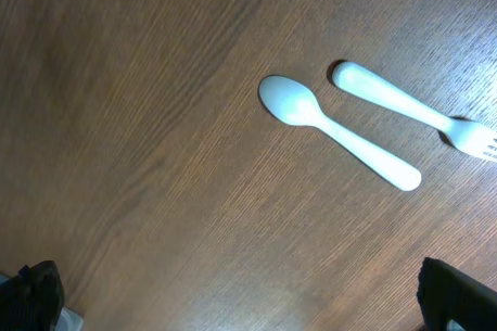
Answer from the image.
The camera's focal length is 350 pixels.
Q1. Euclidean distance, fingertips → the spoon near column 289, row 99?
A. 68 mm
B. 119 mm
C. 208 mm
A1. C

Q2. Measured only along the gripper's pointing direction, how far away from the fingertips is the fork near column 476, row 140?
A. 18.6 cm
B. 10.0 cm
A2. A

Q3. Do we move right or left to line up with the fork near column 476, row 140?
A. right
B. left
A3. A

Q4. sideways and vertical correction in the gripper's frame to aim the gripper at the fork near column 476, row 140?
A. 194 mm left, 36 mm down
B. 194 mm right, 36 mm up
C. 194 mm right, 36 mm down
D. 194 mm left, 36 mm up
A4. C

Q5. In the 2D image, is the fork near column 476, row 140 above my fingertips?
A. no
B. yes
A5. B

